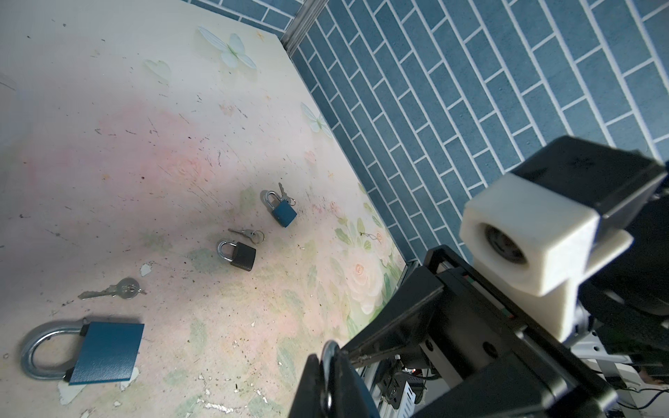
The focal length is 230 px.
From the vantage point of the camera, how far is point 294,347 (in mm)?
342

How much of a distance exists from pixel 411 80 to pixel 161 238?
62.4 cm

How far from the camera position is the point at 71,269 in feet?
0.701

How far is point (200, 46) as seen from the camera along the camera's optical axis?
42.7 cm

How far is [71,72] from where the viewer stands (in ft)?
0.893

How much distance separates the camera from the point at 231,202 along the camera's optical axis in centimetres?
35.6

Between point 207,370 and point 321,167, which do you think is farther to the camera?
point 321,167

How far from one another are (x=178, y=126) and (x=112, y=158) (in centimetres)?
10.1

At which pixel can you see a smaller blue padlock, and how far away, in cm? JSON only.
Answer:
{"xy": [284, 213], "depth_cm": 40.8}

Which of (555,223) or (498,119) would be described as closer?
(555,223)

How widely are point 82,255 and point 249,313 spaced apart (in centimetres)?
17.8

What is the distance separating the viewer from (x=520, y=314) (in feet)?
0.385

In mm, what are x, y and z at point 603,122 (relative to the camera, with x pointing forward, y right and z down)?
(451, 532, -191)

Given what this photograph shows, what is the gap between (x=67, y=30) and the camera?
28.5 cm

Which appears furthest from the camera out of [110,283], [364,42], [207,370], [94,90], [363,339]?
[364,42]

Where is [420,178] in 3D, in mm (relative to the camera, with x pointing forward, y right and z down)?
(657, 266, -129)

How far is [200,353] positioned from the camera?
0.852ft

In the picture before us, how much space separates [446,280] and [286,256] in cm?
28.7
